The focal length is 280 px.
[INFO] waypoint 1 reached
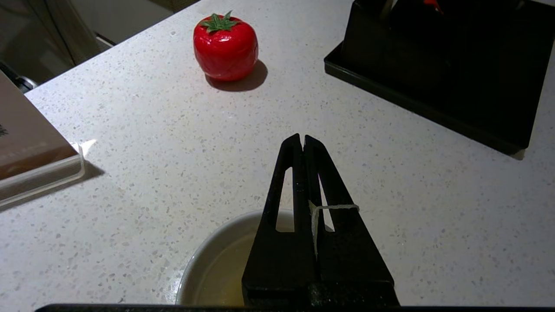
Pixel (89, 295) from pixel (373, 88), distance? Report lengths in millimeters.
346
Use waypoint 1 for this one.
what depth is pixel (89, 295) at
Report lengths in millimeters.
211
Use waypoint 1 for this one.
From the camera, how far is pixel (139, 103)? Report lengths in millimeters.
330
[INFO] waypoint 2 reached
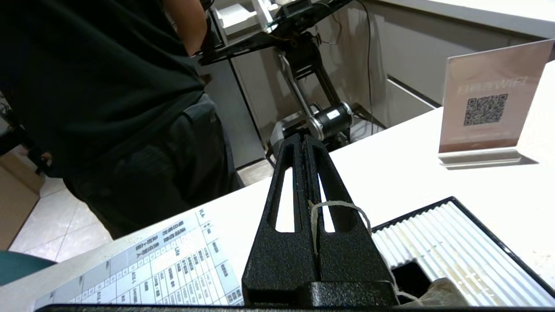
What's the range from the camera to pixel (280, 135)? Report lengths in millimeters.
1581
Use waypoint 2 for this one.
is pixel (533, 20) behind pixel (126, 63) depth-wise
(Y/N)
Y
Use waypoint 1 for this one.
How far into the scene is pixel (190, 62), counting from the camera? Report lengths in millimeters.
375
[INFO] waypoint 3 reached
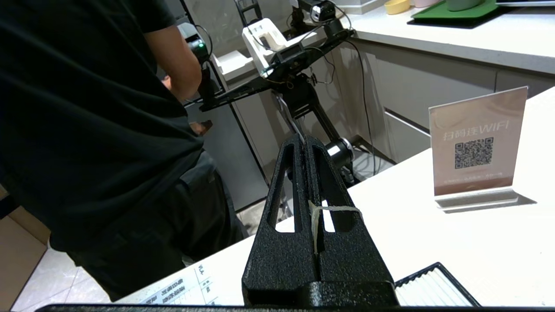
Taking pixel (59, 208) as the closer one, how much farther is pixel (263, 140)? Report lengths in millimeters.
1303
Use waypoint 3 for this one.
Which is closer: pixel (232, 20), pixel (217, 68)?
pixel (217, 68)
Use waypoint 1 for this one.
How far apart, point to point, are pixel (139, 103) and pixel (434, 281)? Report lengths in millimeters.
349
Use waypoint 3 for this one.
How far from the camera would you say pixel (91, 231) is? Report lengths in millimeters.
499
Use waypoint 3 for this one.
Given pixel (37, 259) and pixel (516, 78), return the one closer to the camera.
pixel (516, 78)
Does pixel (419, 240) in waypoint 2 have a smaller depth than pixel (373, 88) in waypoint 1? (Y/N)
Y
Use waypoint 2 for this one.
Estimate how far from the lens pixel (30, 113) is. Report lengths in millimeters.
467
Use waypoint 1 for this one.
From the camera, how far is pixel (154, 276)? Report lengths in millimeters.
221
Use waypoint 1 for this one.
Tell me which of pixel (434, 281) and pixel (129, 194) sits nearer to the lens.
pixel (434, 281)
